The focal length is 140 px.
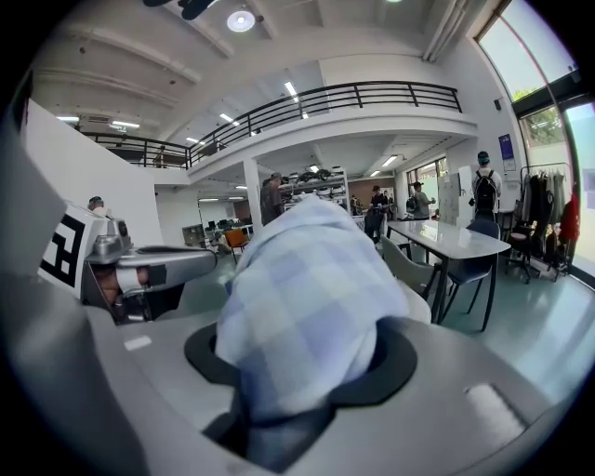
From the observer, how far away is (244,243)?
305.1cm

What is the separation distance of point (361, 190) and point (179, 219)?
7.72m

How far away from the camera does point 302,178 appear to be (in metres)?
2.79

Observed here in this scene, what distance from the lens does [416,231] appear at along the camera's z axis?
1.07 m

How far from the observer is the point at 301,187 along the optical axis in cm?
288.3

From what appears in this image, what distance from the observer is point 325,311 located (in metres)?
0.07

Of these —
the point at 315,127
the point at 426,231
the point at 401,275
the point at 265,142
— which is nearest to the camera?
the point at 401,275

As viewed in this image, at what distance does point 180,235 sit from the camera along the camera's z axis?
4.36 m

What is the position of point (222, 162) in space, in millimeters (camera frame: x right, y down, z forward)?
(-1967, -1821, 3035)

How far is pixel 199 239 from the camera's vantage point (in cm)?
501.7

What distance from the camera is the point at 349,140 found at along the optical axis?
2.98 m

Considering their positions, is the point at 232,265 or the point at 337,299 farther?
the point at 232,265

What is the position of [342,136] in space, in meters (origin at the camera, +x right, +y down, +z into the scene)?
(0.803, -1.891, 2.314)

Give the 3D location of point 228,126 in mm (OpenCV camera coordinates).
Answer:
(-2007, -2979, 3058)

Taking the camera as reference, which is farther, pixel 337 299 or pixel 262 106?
pixel 262 106

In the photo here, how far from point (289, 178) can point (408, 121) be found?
2687 millimetres

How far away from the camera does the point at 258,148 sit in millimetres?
2691

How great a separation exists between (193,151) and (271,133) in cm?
304.5

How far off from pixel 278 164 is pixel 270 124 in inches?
62.02

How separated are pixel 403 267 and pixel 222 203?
289.63 inches

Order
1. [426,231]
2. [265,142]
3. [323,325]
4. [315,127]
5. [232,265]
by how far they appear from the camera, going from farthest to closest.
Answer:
[232,265]
[265,142]
[315,127]
[426,231]
[323,325]

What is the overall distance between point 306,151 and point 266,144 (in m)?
1.30

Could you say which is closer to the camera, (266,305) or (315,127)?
(266,305)
